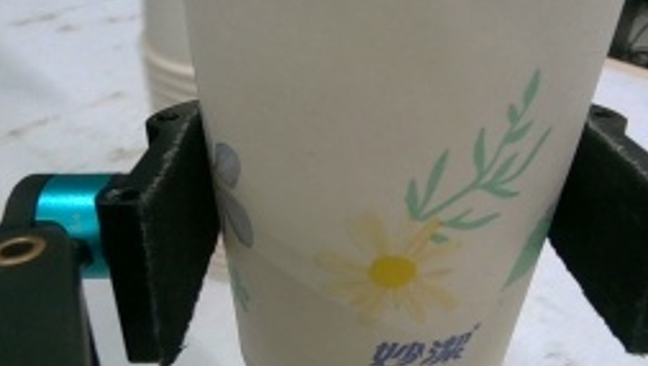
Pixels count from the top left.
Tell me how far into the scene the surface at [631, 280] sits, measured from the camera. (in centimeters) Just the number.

7.5

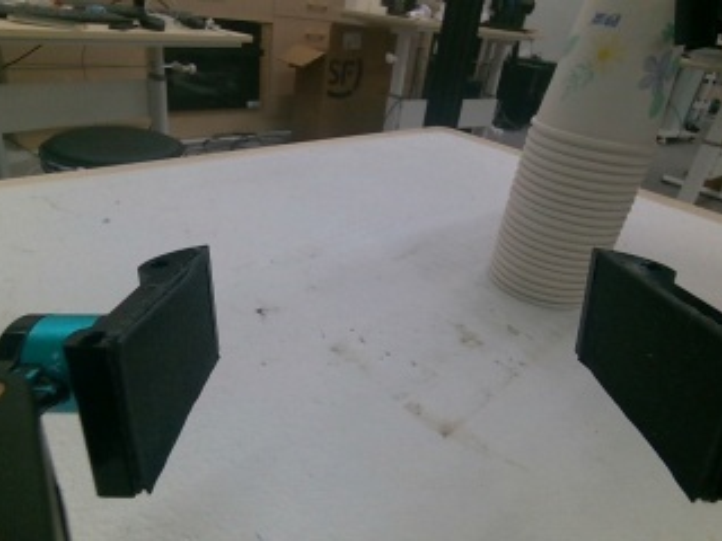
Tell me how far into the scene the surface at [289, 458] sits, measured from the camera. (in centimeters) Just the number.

18.9

